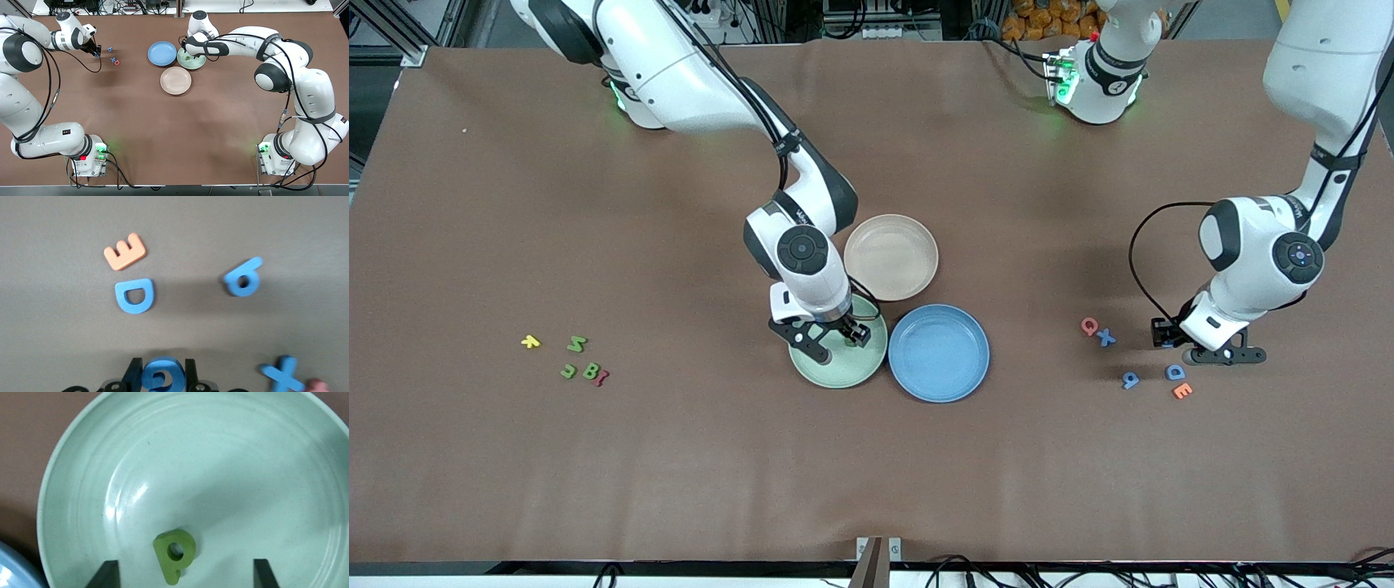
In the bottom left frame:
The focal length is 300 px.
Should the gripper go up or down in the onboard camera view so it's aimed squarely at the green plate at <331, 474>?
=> up
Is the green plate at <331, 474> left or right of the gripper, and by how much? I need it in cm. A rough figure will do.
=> 8 cm right
